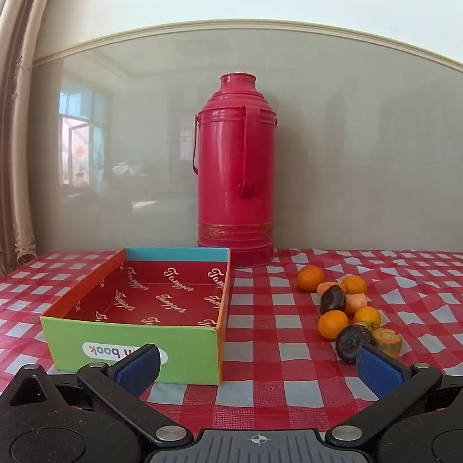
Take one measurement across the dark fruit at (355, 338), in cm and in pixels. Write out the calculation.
Real span ≈ 3.8 cm
Edge pixels: (339, 357), (367, 327)
Span in the image = √((367 − 339)² + (357 − 327)²) = 41 px
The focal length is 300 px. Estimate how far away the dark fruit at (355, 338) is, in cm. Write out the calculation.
Distance from the camera = focal length × real span ÷ span in the image = 300 × 3.8 ÷ 41 = 27.8 cm
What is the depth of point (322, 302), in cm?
36.9
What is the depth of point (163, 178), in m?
0.626
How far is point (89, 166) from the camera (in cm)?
60.2
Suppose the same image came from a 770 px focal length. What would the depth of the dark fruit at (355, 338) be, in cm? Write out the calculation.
Distance from the camera = focal length × real span ÷ span in the image = 770 × 3.8 ÷ 41 = 71.4 cm
